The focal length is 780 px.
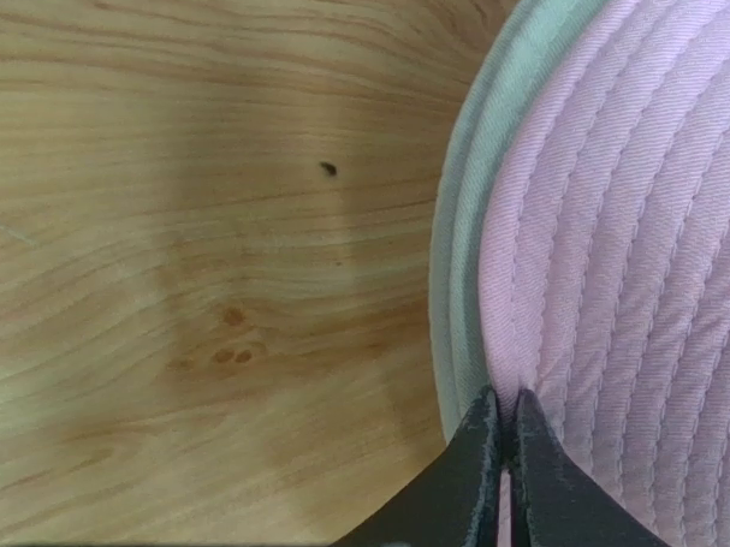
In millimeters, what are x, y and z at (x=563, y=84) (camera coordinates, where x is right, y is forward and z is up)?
(36, 140, 34)

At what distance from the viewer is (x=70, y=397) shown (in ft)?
0.68

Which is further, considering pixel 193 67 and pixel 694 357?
pixel 193 67

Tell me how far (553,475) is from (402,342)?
0.15m

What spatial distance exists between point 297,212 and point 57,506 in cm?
9.8

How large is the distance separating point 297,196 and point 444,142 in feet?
0.17

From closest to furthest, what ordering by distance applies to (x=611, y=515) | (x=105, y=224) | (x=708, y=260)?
1. (x=611, y=515)
2. (x=708, y=260)
3. (x=105, y=224)

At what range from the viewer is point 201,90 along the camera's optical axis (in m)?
0.23

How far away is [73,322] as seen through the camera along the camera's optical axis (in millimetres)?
210

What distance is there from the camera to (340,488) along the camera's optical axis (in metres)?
0.23

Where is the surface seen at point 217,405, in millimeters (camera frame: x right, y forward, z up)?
(-39, 222, -36)

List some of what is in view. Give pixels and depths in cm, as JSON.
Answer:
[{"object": "beige brim", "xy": [451, 256], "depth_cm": 14.7}]

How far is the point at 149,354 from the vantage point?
216mm

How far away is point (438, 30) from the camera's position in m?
0.26

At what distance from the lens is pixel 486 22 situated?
0.26m

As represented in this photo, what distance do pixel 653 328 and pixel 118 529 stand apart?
147 millimetres

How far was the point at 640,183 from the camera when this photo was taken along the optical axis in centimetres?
13.9

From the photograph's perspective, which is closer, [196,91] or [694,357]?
[694,357]
